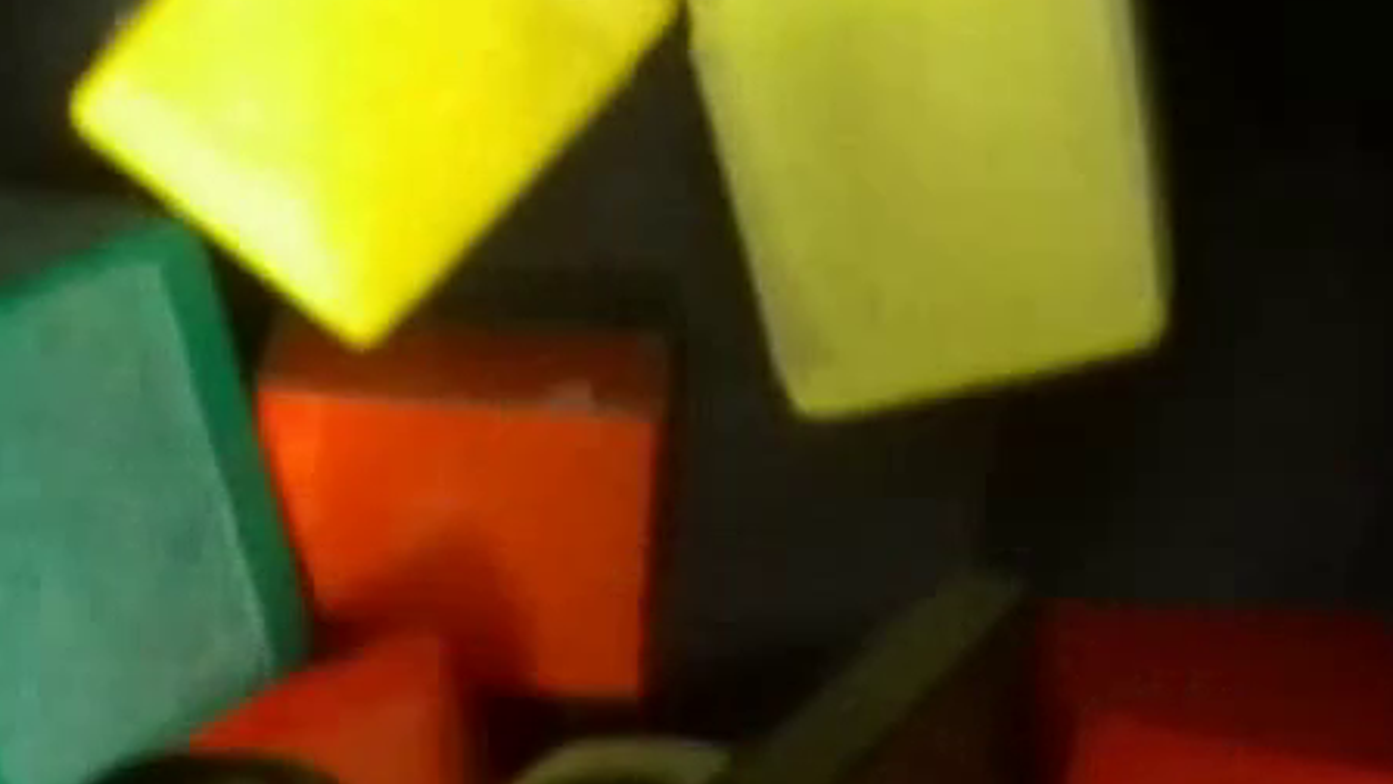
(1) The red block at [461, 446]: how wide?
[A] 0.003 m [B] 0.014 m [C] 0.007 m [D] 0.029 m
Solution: [D] 0.029 m
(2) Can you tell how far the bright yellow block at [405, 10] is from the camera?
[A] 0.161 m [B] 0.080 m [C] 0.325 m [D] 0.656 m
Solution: [A] 0.161 m
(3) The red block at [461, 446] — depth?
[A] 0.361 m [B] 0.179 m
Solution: [B] 0.179 m
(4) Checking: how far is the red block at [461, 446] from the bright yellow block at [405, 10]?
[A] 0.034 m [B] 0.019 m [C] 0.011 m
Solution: [A] 0.034 m
